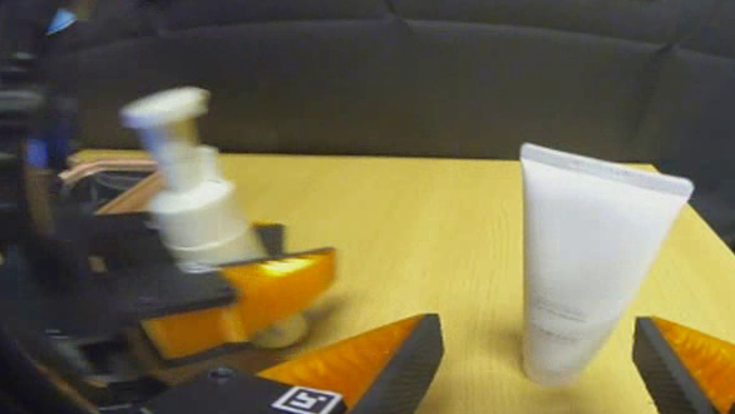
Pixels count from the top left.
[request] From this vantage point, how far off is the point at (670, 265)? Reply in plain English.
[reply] As far as I can tell, the point at (670, 265) is 0.249m from the camera.
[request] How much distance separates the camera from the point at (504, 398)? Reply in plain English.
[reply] The point at (504, 398) appears at a camera distance of 0.186m.
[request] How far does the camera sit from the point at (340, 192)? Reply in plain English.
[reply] The estimated depth of the point at (340, 192) from the camera is 0.437m.
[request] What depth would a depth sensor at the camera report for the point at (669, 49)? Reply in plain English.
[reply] The distance between the lens and the point at (669, 49) is 0.333m.
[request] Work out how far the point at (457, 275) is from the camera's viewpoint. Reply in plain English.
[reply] The point at (457, 275) lies at roughly 0.288m from the camera.
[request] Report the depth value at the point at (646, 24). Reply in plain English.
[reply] The z-distance from the camera to the point at (646, 24) is 0.326m.
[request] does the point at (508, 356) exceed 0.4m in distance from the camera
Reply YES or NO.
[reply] NO
